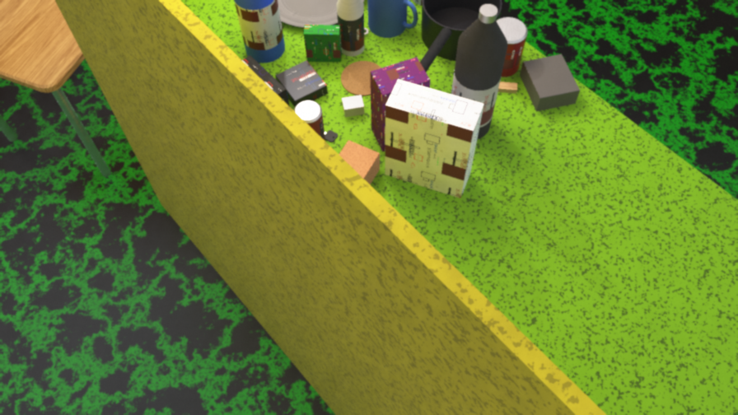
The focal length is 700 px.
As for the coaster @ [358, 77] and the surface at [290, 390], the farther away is the surface at [290, 390].
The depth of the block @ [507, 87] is 149 cm.
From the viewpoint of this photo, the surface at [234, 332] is 203 cm away.
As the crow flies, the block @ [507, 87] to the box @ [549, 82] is 9 cm.
